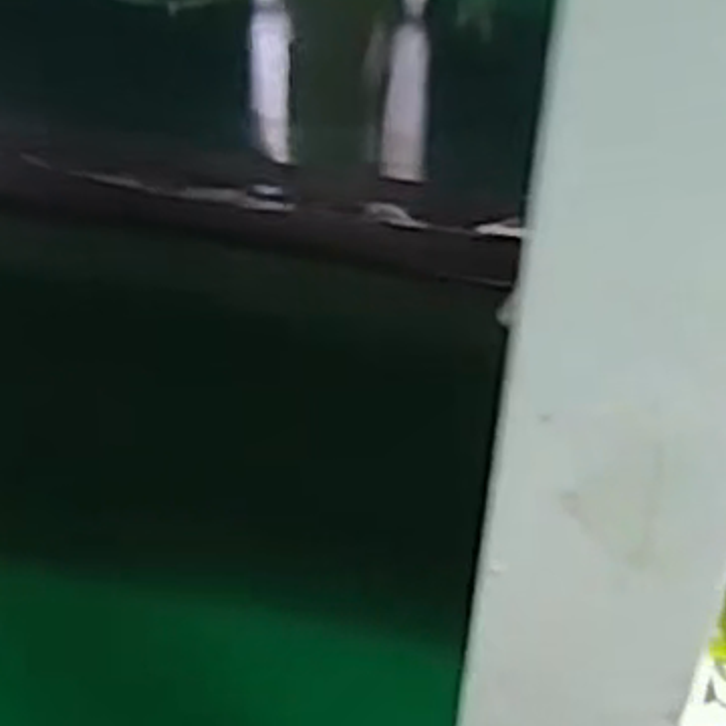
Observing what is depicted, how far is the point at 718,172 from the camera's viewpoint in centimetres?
18.5

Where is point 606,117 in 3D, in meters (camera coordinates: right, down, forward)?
(0.032, -0.032, 0.184)

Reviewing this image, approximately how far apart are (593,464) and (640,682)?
0.048 meters

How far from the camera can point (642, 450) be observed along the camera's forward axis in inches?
8.38

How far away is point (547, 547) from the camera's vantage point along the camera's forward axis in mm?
227

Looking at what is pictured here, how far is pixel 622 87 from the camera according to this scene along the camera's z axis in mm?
181

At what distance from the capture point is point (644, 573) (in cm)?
22.6

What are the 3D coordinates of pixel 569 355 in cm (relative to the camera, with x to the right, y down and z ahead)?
(3.1, -0.1, 20.7)

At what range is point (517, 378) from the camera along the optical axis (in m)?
0.212

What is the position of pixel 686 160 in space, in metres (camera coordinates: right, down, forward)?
(0.043, -0.026, 0.186)

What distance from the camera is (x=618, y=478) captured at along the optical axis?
216mm

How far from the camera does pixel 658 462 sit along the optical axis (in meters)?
0.214

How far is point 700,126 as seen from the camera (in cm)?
18.2
